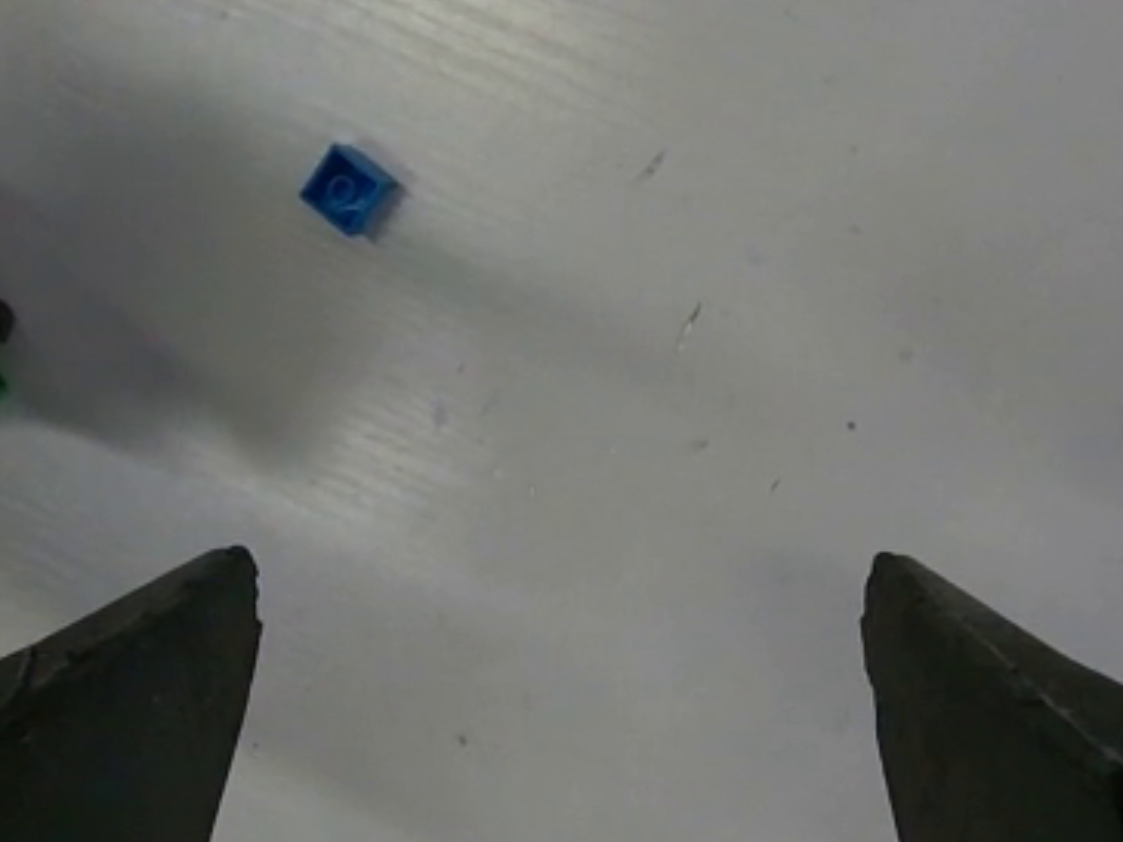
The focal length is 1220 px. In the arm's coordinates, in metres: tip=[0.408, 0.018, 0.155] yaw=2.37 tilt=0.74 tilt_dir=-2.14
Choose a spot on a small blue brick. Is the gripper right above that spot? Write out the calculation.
Small blue brick: pixel (350, 186)
Spot straight below the gripper: (692, 415)
Gap right in the picture ≈ -0.081 m
Gap up in the picture ≈ 0.053 m
Picture right, in the arm's axes = (cos(yaw), sin(yaw)) = (cos(2.37), sin(2.37)) = (-0.717, 0.697)
Picture up, in the arm's axes = (-sin(yaw), cos(yaw)) = (-0.697, -0.717)
Move = gap right × picture right + gap up × picture up = -0.081 × (-0.717, 0.697) + 0.053 × (-0.697, -0.717) = (0.021, -0.094) m
New position = tip + move = (0.408, 0.018) + (0.021, -0.094) = (0.429, -0.076) m
Distance to move = √(0.021² + (-0.094)²) = 0.096 m
Lined up (within 0.02 m)? 0.096 ≥ 0.02, so no
